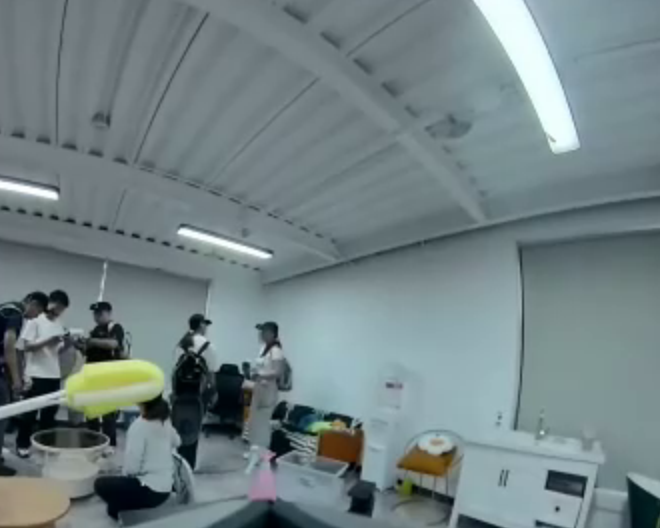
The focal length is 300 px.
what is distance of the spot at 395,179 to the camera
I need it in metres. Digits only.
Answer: 2.75
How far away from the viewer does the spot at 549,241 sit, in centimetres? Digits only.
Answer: 264
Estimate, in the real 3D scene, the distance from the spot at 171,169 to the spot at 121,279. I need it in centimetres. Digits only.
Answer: 229
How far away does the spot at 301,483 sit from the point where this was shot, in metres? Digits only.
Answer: 2.16
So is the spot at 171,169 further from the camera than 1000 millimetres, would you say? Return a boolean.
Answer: true
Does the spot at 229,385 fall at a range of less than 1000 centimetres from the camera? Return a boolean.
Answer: true
